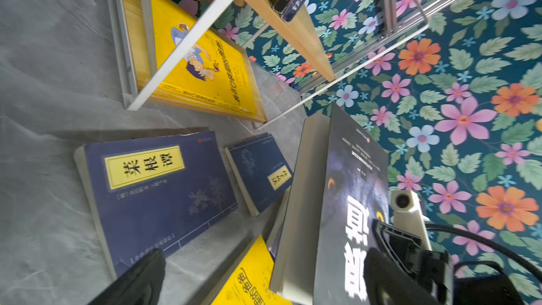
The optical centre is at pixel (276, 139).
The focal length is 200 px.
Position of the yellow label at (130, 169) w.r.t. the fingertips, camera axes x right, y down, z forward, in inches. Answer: (-5.7, -1.0, 5.0)
